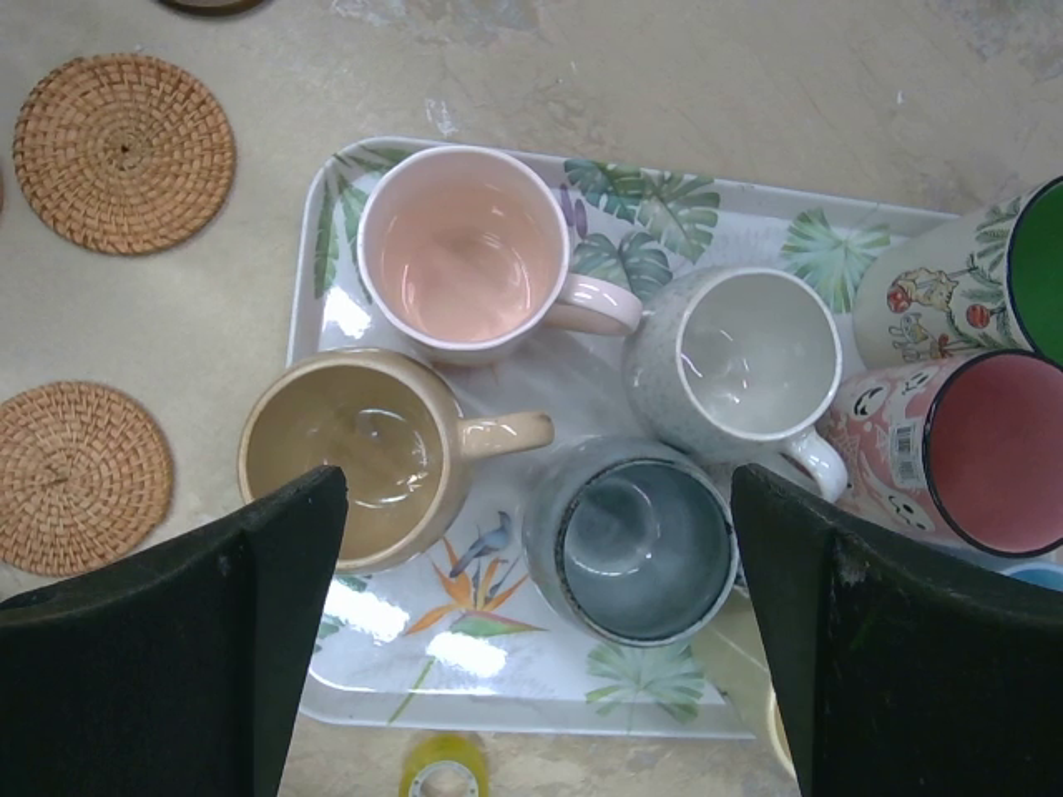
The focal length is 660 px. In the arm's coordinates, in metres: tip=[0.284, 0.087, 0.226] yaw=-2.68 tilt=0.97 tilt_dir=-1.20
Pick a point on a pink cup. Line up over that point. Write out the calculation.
Pink cup: at (950, 444)
Going straight down, the gripper lands at: (492, 462)
Gap right in the image ~ 0.239 m
Gap up in the image ~ 0.009 m
Image right, in the arm's axes = (cos(yaw), sin(yaw)) = (cos(-2.68), sin(-2.68)) = (-0.895, -0.445)
Image up, in the arm's axes = (-sin(yaw), cos(yaw)) = (0.445, -0.895)
Move = gap right * image right + gap up * image up = 0.239 * (-0.895, -0.445) + 0.009 * (0.445, -0.895) = (-0.210, -0.114) m
Goal = tip + move = (0.284, 0.087) + (-0.210, -0.114) = (0.074, -0.027) m
Length of the move = sqrt((-0.210)**2 + (-0.114)**2) = 0.239 m
Already lined up (within 0.02 m)? 0.239 >= 0.02, so no
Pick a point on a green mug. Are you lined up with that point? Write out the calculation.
Green mug: at (972, 286)
Going straight down, the gripper lands at: (492, 462)
Gap right in the image ~ 0.215 m
Gap up in the image ~ 0.080 m
Image right, in the arm's axes = (cos(yaw), sin(yaw)) = (cos(-2.68), sin(-2.68)) = (-0.895, -0.445)
Image up, in the arm's axes = (-sin(yaw), cos(yaw)) = (0.445, -0.895)
Move = gap right * image right + gap up * image up = 0.215 * (-0.895, -0.445) + 0.080 * (0.445, -0.895) = (-0.157, -0.167) m
Goal = tip + move = (0.284, 0.087) + (-0.157, -0.167) = (0.127, -0.080) m
Length of the move = sqrt((-0.157)**2 + (-0.167)**2) = 0.229 m
Lined up (within 0.02 m)? 0.229 >= 0.02, so no
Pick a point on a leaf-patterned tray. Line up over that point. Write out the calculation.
Leaf-patterned tray: at (444, 640)
Going straight down, the gripper lands at: (492, 462)
Gap right in the image ~ -0.025 m
Gap up in the image ~ -0.096 m
Image right, in the arm's axes = (cos(yaw), sin(yaw)) = (cos(-2.68), sin(-2.68)) = (-0.895, -0.445)
Image up, in the arm's axes = (-sin(yaw), cos(yaw)) = (0.445, -0.895)
Move = gap right * image right + gap up * image up = -0.025 * (-0.895, -0.445) + (-0.096) * (0.445, -0.895) = (-0.020, 0.097) m
Goal = tip + move = (0.284, 0.087) + (-0.020, 0.097) = (0.264, 0.184) m
Length of the move = sqrt((-0.020)**2 + 0.097**2) = 0.099 m
Already lined up (within 0.02 m)? 0.099 >= 0.02, so no
